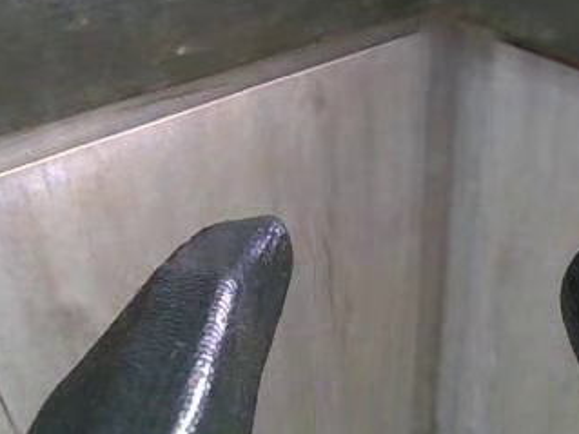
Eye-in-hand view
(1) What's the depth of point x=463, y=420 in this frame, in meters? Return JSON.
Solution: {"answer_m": 0.76}
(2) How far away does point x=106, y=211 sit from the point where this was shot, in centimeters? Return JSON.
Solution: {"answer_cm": 43}
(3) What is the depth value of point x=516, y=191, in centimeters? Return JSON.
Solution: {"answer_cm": 56}
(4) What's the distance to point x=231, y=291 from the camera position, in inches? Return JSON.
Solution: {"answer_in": 3}
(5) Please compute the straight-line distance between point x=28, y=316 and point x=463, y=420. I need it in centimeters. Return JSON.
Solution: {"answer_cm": 48}
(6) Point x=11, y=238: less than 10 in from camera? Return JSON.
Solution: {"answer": false}
